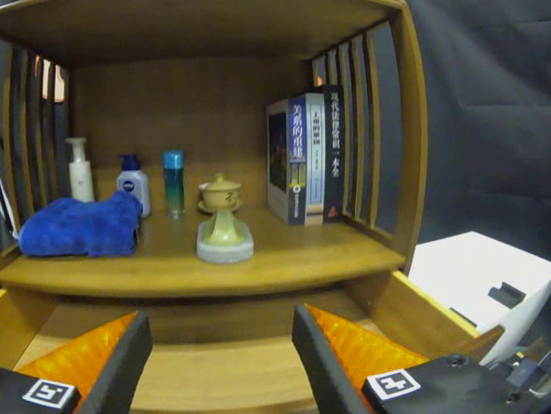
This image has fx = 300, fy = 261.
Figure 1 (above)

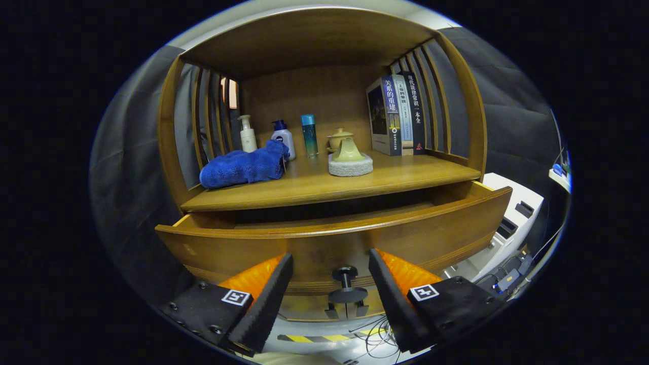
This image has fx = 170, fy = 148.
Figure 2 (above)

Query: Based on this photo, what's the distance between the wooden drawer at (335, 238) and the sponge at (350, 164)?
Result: 15.9cm
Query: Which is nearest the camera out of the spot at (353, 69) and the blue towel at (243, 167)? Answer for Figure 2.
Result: the blue towel at (243, 167)
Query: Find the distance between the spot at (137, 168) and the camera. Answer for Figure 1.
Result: 54.1cm
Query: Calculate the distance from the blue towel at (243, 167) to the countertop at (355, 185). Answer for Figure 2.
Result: 19.0cm
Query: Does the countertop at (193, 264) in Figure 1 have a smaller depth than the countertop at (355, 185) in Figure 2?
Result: no
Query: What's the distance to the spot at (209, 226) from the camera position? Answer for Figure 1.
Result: 40.9cm
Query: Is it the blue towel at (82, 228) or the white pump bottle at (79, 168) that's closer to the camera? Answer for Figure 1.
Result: the blue towel
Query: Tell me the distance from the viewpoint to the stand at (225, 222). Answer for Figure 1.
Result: 39.8cm
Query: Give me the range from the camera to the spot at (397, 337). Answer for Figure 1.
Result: 35.4cm
